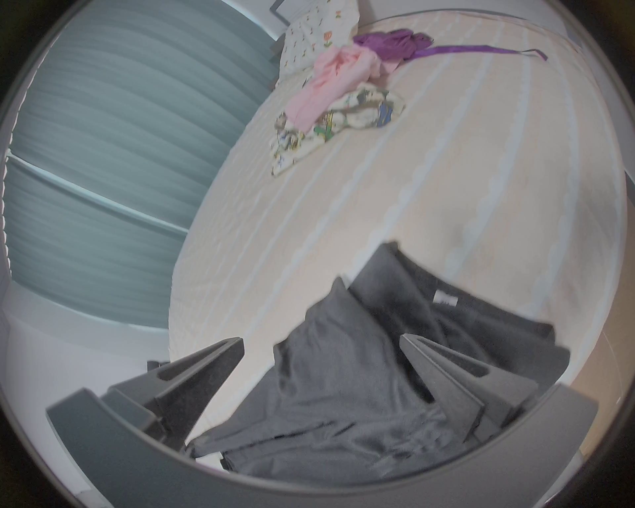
Compared with the spot at column 380, row 124, the spot at column 193, row 325 is farther from the lens by 28 centimetres.
The depth of the spot at column 219, row 218 is 57 centimetres.
Measured from the camera, the spot at column 245, row 203 is 43 centimetres away.
Comparing how far the spot at column 208, row 203 and the spot at column 321, row 176 are from the camera, the nearer is the spot at column 321, row 176.
Seen from the camera, the spot at column 358, row 155 lies at a depth of 22 centimetres.
The 3D distance between the spot at column 358, row 155 and the spot at column 321, row 176 comes to 7 centimetres.
The straight-line distance between the spot at column 219, row 218 and the spot at column 193, row 325 is 39 centimetres.
